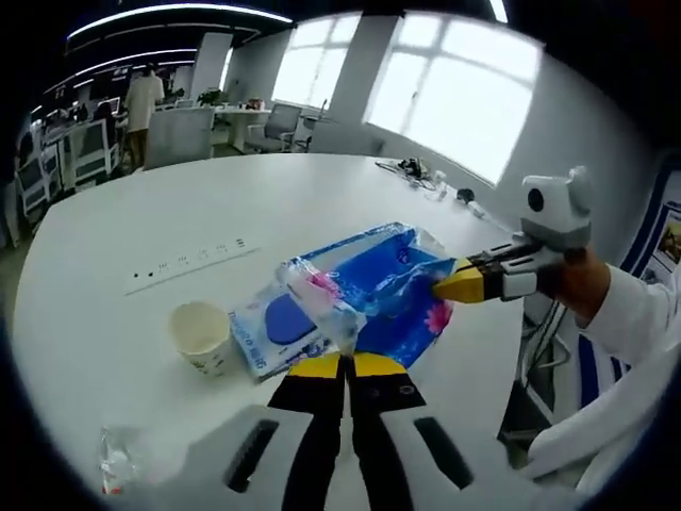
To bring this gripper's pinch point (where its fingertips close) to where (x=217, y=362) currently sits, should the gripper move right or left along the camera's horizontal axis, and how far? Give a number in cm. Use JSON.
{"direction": "left", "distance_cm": 14.1}

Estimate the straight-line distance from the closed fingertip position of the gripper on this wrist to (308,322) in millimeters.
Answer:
200

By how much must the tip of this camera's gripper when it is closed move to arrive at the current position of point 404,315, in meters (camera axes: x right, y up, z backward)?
(0.047, 0.002, -0.041)

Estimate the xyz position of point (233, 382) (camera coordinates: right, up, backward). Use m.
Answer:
(-0.141, -0.161, -0.218)

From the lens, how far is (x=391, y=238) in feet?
0.609

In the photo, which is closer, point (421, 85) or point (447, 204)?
point (447, 204)

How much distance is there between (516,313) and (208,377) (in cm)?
73.6

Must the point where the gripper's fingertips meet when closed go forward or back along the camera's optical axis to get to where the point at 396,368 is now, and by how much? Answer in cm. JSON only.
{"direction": "back", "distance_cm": 3.3}

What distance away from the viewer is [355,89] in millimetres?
2292

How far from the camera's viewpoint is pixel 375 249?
0.571ft

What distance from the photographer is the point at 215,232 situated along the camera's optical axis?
0.421 metres

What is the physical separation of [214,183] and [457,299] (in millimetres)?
701

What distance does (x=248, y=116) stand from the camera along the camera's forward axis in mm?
2640

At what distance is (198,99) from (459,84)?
3.427m

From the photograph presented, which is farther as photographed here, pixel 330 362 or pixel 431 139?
pixel 431 139

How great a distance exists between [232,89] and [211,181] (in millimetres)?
5767

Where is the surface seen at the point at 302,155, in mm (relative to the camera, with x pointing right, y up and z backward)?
(-224, 487, -1039)

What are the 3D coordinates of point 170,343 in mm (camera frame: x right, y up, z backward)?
(-243, -124, -218)

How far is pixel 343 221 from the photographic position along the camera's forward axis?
0.606 meters

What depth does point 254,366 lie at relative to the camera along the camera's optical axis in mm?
232

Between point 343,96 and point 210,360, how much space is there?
3.147m

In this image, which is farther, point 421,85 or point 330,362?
point 421,85

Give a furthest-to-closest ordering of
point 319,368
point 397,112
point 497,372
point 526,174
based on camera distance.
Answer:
point 397,112 → point 526,174 → point 497,372 → point 319,368

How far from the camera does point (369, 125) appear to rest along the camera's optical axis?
2372 millimetres

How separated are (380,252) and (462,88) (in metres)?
2.429

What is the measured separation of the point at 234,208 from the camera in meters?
0.512

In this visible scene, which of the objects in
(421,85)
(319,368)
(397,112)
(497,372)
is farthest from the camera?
(397,112)
